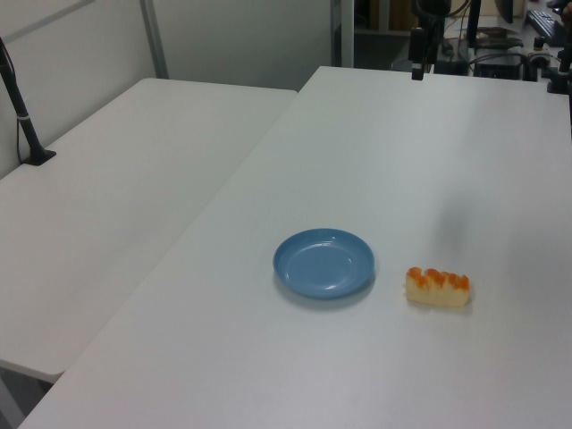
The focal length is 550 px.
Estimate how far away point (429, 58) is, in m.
1.117
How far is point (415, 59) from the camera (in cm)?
101.1
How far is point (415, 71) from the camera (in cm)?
104.1
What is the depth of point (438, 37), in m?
1.068
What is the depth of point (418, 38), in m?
0.991
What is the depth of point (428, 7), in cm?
98.5
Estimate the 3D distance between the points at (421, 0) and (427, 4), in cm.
1.4
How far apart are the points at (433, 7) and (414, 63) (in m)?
0.102
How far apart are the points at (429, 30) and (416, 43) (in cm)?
4.1
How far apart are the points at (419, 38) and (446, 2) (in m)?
0.079
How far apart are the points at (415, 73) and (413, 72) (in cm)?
0.4
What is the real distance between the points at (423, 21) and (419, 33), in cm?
3.2
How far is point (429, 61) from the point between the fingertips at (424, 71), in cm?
4.4
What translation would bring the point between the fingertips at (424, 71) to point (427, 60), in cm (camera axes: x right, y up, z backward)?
1.5, 3.0, -2.9
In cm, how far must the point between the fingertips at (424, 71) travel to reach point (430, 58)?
4.5
